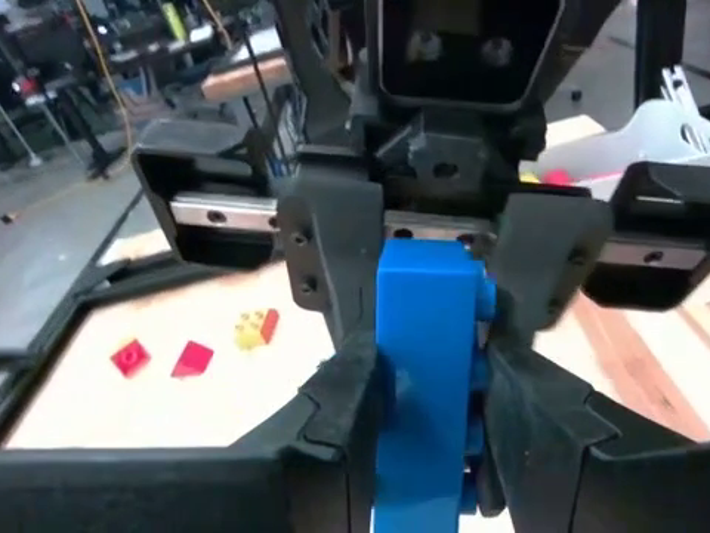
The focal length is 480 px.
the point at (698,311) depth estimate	35.9 cm
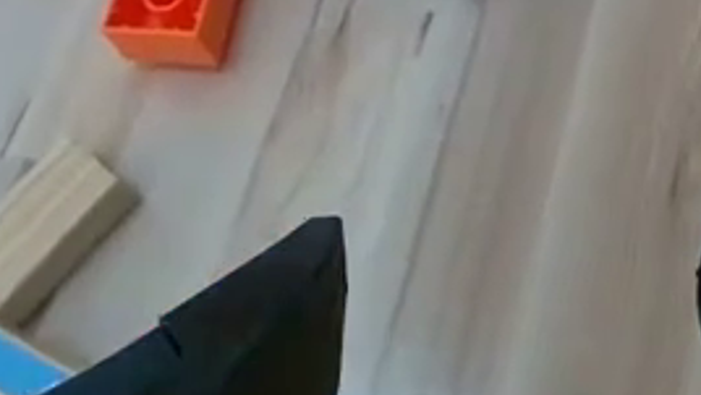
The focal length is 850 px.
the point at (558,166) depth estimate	23.9 cm
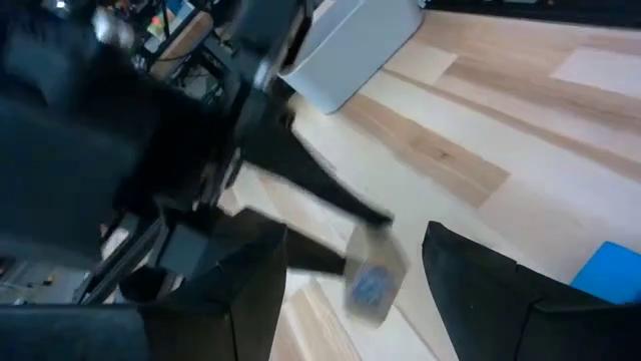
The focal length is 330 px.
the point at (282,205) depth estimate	39.5 cm
